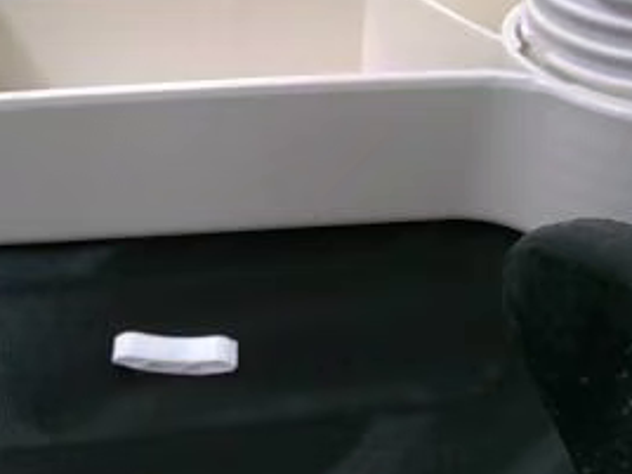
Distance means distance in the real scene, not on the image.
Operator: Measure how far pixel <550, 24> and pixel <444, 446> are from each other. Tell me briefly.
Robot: Best guess: 0.085 m.
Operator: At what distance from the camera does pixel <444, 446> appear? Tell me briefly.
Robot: I'd say 0.173 m.
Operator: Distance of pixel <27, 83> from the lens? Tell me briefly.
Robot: Its depth is about 0.234 m.
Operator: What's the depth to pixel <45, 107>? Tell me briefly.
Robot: Somewhere near 0.192 m.
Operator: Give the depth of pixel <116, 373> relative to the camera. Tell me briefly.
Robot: Approximately 0.187 m.
